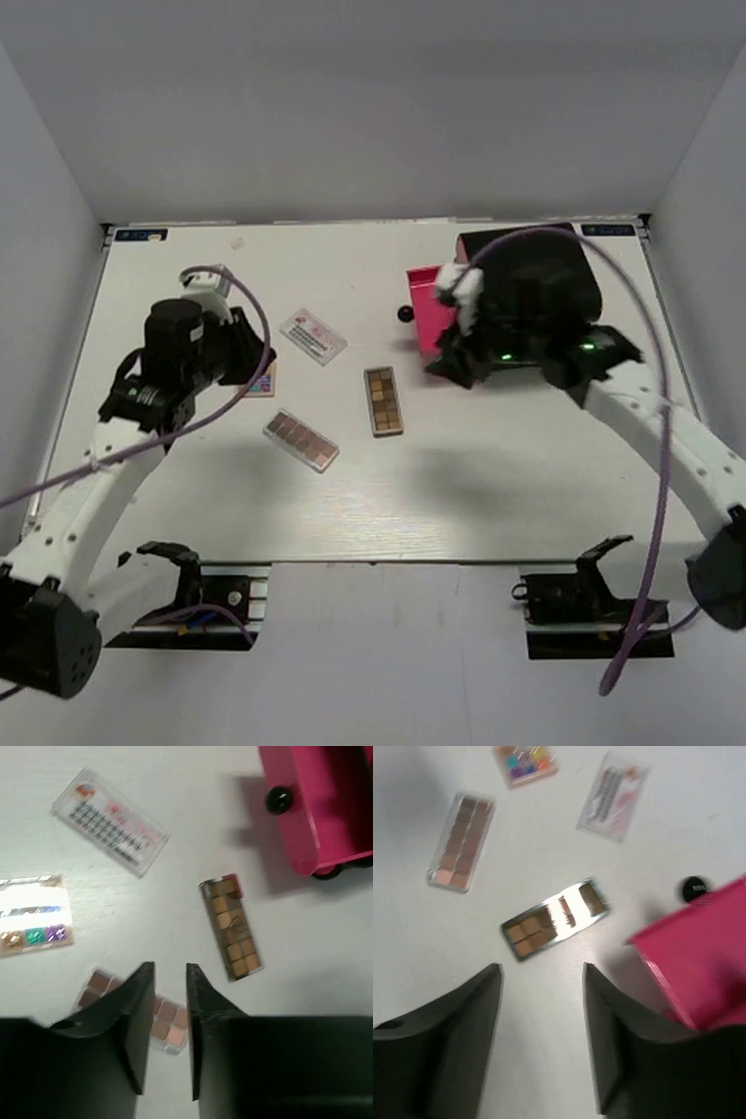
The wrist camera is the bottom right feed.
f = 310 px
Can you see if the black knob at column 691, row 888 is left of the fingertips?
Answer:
no
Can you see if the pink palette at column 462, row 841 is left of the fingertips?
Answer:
yes
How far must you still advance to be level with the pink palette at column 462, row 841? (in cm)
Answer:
26.0 centimeters
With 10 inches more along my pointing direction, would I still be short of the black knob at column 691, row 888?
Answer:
no
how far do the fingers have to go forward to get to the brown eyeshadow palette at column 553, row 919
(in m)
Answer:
0.174 meters
